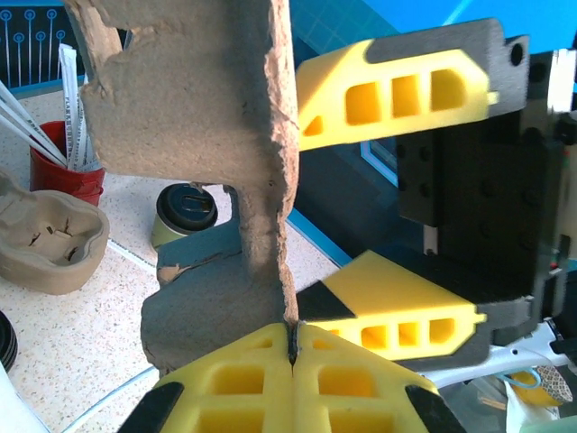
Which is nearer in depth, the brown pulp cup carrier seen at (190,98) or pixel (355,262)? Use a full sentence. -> Checking the brown pulp cup carrier seen at (190,98) against pixel (355,262), the one with less depth is the brown pulp cup carrier seen at (190,98).
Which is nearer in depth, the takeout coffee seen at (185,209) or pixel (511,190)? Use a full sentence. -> Checking the takeout coffee seen at (185,209) against pixel (511,190), the one with less depth is pixel (511,190).
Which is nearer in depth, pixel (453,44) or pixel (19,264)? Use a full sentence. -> Checking pixel (453,44) against pixel (19,264), the one with less depth is pixel (453,44).
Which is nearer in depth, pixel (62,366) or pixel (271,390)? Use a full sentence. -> Checking pixel (62,366) against pixel (271,390), the one with less depth is pixel (271,390).
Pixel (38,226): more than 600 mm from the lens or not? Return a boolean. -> False
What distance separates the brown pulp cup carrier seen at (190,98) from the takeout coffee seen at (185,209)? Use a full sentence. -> From the brown pulp cup carrier seen at (190,98) to the takeout coffee seen at (185,209) it is 424 mm.
